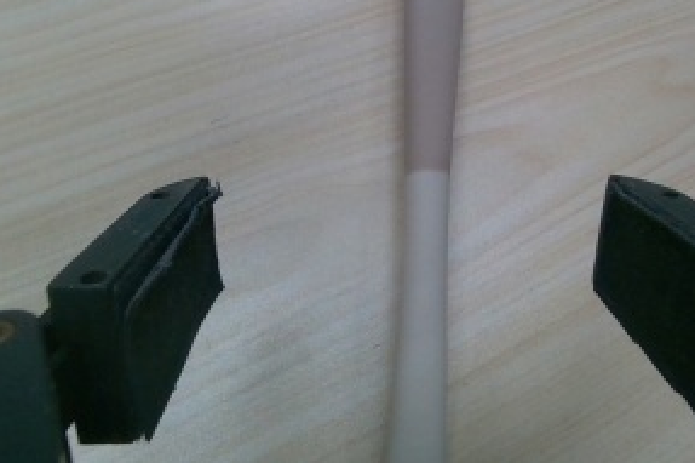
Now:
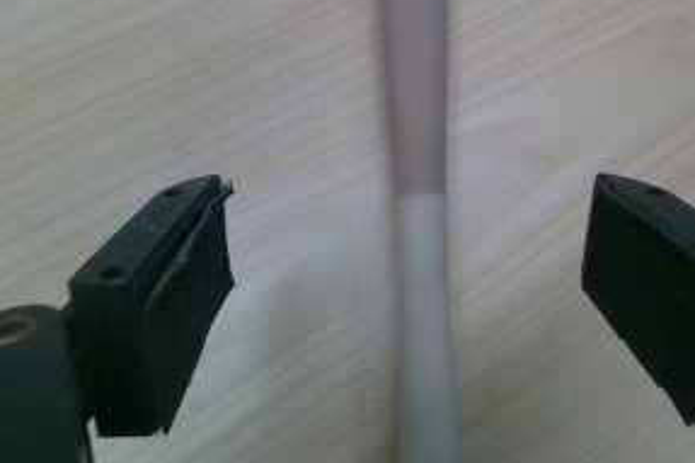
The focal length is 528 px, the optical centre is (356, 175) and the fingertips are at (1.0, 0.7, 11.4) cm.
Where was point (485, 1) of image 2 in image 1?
[493, 28]
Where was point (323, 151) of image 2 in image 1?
[343, 135]
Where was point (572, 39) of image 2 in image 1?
[568, 67]
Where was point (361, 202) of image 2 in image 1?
[373, 180]
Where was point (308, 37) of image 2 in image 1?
[338, 42]
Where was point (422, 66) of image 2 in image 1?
[436, 72]
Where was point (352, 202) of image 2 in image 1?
[364, 179]
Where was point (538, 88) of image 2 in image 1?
[536, 103]
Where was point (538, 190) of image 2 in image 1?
[531, 188]
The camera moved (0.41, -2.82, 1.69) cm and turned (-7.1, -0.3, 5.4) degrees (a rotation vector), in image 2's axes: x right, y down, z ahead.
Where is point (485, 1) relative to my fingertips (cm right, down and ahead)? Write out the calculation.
Match in image 1: (493, 28)
Lens distortion: small
Corrected for the turn = (493, 28) rotated by (7.1, 0.3, -5.4) degrees = (484, -59)
Shift in y = -59 − 1 = -60 px
Pixels from centre = -59 − 175 = -234 px
Depth = (focal length × move down − pixels from centre × move ahead) ÷ shift = (528 × (-2.82) − (-234) × 1.69) ÷ (-60) = (-1488.96 − (-395.46)) ÷ (-60) = -1093.5 ÷ (-60) = 18.2 cm
Right of the camera = (x − centre x) × depth ÷ focal length = (485 − 356) × 18.2 ÷ 528 = 4.4 cm
Down from the camera = (y − centre y) × depth ÷ focal length = (1 − 175) × 18.2 ÷ 528 = -6.0 cm
Offset = (right, down, depth) − fingertips = (4.4, -6.0, 18.2) − (1.0, 0.7, 11.4) = (3.4, -6.7, 6.8) cm
If I closed now, would that point be between the fingertips? no
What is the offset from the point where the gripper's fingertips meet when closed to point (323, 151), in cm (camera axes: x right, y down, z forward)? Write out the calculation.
Match in image 1: (343, 135)
Lens distortion: small
Corrected for the turn = (343, 135) rotated by (7.1, 0.3, -5.4) degrees = (339, 70)
Shift in y = 70 − 151 = -81 px
Pixels from centre = 70 − 175 = -105 px
Depth = (focal length × move down − pixels from centre × move ahead) ÷ shift = (528 × (-2.82) − (-105) × 1.69) ÷ (-81) = (-1488.96 − (-177.45)) ÷ (-81) = -1311.51 ÷ (-81) = 16.2 cm
Right of the camera = (x − centre x) × depth ÷ focal length = (323 − 356) × 16.2 ÷ 528 = -1.0 cm
Down from the camera = (y − centre y) × depth ÷ focal length = (151 − 175) × 16.2 ÷ 528 = -0.7 cm
Offset = (right, down, depth) − fingertips = (-1.0, -0.7, 16.2) − (1.0, 0.7, 11.4) = (-2.0, -1.4, 4.8) cm
If I closed now, would that point be between the fingertips? no
